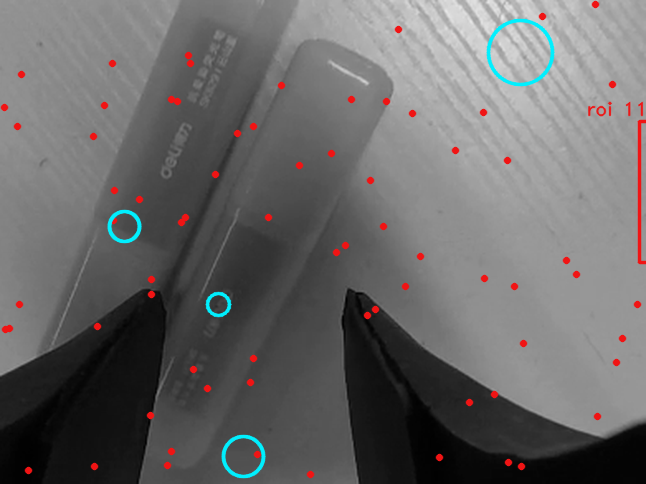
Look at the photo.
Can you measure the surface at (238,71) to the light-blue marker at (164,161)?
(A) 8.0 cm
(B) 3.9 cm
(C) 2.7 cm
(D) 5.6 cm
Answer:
C
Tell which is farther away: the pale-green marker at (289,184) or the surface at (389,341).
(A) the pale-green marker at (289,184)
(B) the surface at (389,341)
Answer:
A
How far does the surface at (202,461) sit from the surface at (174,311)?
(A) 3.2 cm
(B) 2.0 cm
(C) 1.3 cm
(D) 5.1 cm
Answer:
D
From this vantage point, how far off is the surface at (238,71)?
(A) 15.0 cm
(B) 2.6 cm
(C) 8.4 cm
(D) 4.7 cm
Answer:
A
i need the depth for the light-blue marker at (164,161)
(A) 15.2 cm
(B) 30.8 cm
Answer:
A
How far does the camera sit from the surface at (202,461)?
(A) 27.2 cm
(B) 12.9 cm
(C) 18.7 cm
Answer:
C
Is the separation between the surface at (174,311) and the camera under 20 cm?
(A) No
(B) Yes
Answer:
B
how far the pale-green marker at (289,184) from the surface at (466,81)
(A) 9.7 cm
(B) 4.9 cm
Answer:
B
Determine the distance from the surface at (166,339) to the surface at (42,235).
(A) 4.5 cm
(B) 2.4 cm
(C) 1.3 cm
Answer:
A
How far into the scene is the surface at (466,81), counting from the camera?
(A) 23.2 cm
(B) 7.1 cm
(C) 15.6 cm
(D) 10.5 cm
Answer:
C
